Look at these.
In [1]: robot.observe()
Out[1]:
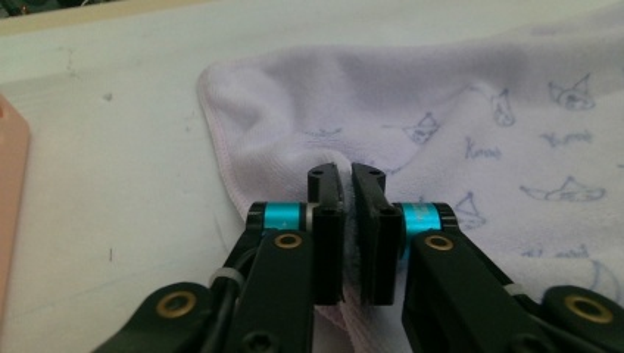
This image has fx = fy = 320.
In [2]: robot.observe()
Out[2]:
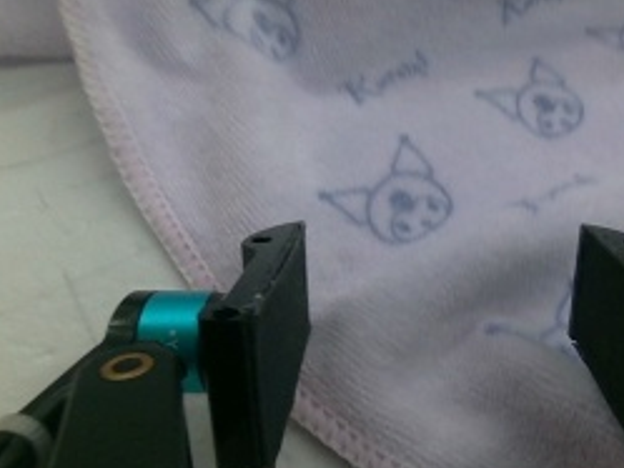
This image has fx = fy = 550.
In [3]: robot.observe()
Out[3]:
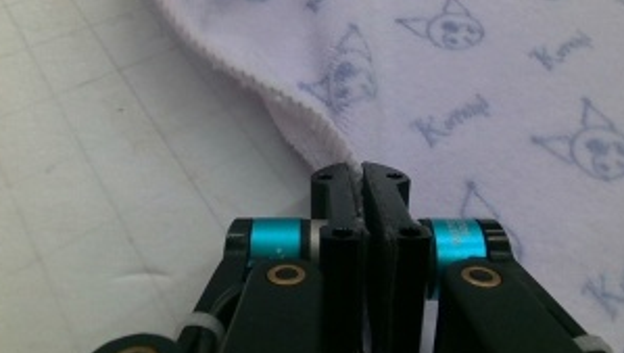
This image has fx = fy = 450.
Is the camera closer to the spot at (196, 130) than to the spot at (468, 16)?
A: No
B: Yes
B
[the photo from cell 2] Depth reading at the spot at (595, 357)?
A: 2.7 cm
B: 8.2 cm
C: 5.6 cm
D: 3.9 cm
B
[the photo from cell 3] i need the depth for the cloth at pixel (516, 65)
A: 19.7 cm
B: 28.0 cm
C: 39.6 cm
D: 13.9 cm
D
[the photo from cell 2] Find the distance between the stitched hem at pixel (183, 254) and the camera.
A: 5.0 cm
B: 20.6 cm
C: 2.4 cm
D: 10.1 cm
D
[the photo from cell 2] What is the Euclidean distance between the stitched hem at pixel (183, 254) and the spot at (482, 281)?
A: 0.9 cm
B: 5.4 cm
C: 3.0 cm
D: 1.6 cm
B
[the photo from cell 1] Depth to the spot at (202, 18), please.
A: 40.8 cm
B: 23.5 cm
B
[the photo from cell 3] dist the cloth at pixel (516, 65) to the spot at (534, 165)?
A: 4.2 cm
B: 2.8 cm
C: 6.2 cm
A
